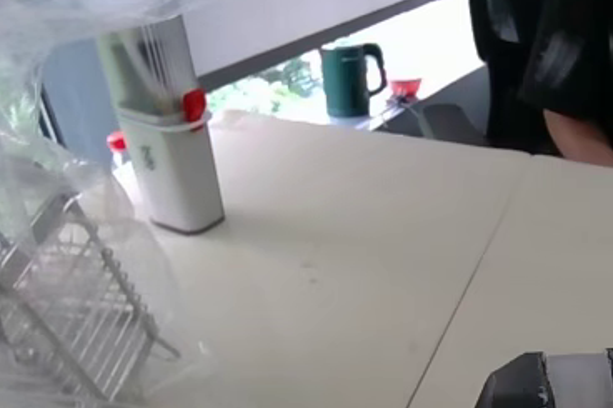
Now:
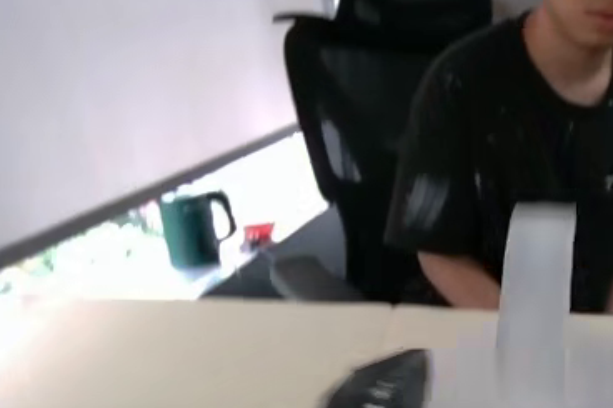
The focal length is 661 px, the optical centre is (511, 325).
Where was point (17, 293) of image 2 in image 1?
[224, 109]
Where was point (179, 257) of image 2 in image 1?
[334, 106]
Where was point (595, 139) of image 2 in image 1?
out of view
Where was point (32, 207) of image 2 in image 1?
[226, 41]
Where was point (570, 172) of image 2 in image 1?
out of view
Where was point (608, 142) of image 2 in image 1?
out of view
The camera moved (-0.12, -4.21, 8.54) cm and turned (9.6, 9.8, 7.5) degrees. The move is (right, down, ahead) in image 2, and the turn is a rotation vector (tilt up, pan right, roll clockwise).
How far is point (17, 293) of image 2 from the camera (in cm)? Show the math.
Same point in image 1: (224, 109)
Lens distortion: too large to triangulate
Depth ≈ 64.3 cm
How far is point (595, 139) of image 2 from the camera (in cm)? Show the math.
Same point in image 1: out of view, so can't triangulate
Depth ≈ 90.5 cm
